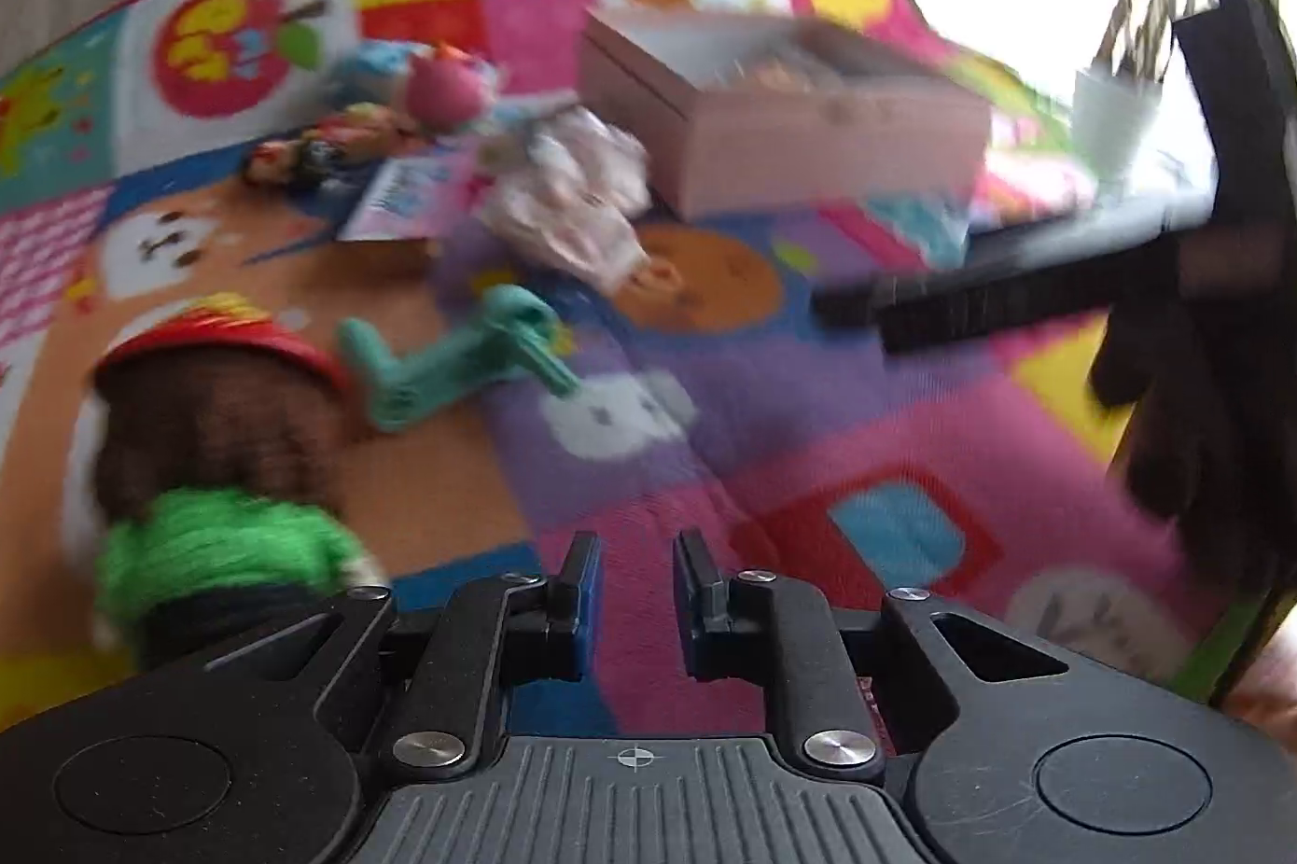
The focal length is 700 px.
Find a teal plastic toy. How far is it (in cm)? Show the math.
Position in the image: (464, 354)
Edge pixels: (360, 380), (558, 334)
Size in the image = sqrt((558 - 360)^2 + (380 - 334)^2) = 203 px
Real size ≈ 6.9 cm
Depth = focal length * real size / size in the image = 700 * 6.9 / 203 = 23.8 cm
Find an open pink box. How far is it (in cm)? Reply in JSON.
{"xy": [781, 134], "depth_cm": 31.9}
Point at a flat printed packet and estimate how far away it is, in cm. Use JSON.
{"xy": [407, 199], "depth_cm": 29.6}
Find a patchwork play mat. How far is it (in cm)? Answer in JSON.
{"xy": [817, 471], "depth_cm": 21.5}
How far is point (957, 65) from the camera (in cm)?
63.8
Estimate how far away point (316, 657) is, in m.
0.075
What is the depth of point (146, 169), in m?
0.395
